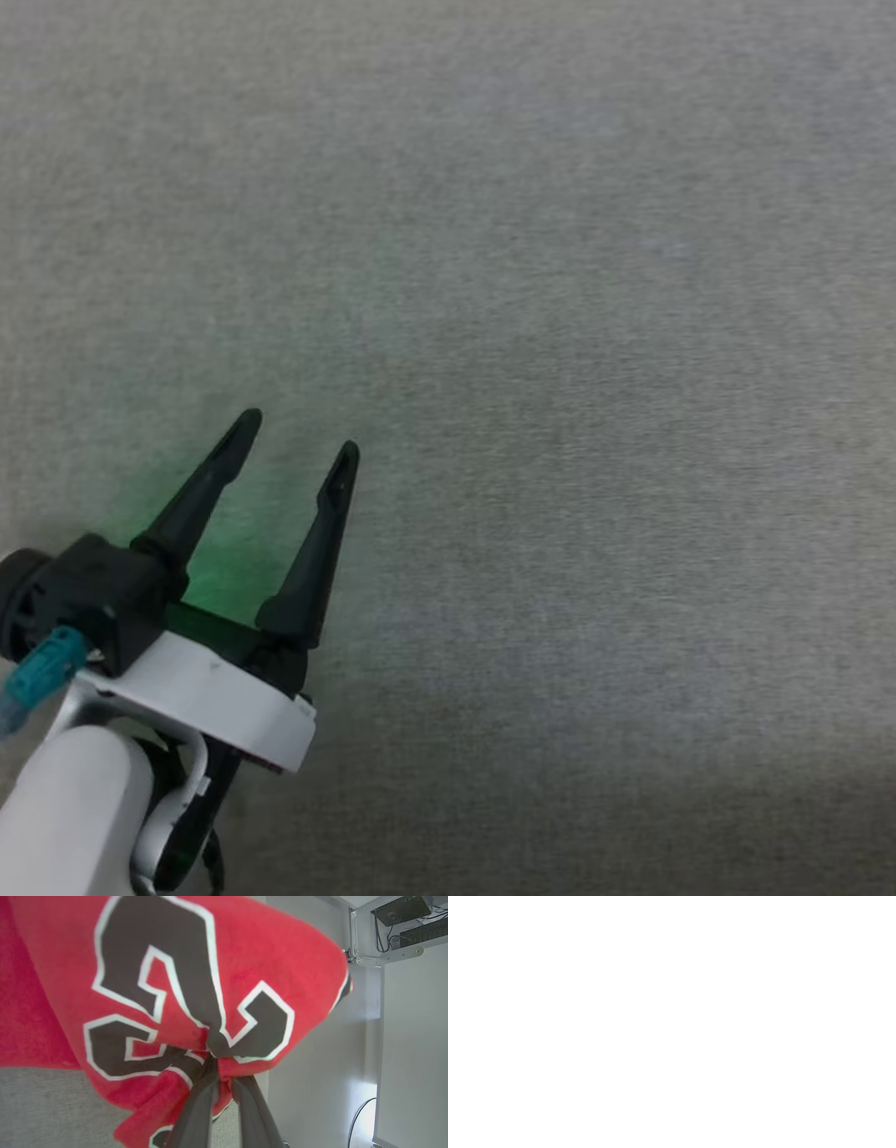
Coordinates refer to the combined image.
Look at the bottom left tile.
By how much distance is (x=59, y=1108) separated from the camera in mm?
115

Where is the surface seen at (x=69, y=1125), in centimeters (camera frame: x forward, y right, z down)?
(11.8, -11.1, 7.5)

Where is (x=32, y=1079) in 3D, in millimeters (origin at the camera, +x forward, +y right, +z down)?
(107, -127, 38)

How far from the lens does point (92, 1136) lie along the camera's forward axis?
0.125 meters

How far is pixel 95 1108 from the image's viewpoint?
0.126m

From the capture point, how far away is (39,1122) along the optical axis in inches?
4.31

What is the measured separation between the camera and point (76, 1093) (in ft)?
0.393

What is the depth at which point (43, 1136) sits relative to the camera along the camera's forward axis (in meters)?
0.111

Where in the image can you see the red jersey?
[263, 959]

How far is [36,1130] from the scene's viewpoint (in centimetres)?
10.9

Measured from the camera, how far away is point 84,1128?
123 mm
